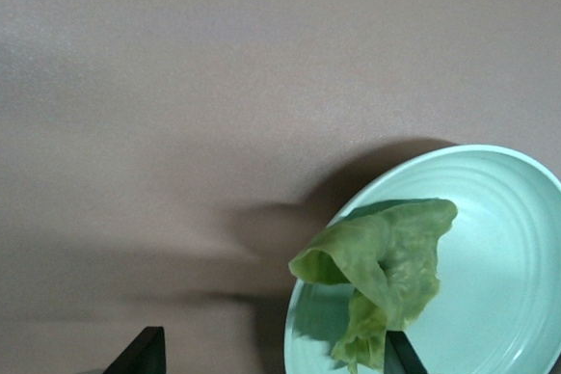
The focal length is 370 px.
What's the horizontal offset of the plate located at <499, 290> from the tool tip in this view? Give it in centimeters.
Right by 14.0 cm
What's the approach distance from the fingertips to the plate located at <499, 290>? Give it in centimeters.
Approximately 7.5 cm
